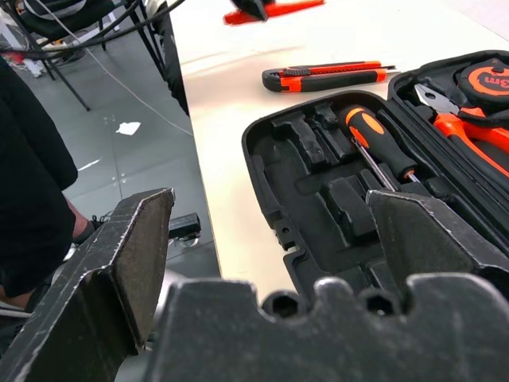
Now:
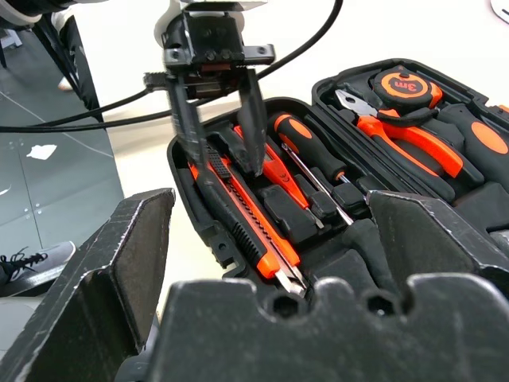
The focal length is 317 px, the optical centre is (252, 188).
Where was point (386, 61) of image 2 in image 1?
[478, 54]
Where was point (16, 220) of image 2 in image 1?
[105, 186]
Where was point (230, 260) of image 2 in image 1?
[291, 244]
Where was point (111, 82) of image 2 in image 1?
[196, 70]
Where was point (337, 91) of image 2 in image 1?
[417, 86]
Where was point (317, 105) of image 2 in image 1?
[393, 100]
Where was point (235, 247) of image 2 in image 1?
[298, 232]
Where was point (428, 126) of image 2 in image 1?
out of view
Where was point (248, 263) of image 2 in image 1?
[309, 248]
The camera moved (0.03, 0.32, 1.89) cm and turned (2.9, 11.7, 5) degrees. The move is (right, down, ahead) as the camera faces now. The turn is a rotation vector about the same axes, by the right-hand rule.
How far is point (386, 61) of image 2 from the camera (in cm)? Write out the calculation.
In image 1: (478, 54)
Lens distortion: small
With the camera's turn undone = (478, 54) rotated by (-2.9, -11.7, -5) degrees = (379, 71)
Disparity in y = 71 - 61 = 10 px
Pixels from centre = 71 - 188 = -117 px
Depth = (focal length · move down - pixels from centre · move ahead) / disparity = (317 · 0.32 - (-117) · 1.89) / 10 = (101.44 - (-221.13)) / 10 = 322.57 / 10 = 32.3 cm
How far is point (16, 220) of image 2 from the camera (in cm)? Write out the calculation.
In image 1: (105, 186)
Lens distortion: small
With the camera's turn undone = (105, 186) rotated by (-2.9, -11.7, -5) degrees = (18, 220)
Disparity in x = 18 - 16 = 2 px, too small to triangulate
Estimated depth ≈ 116.2 cm
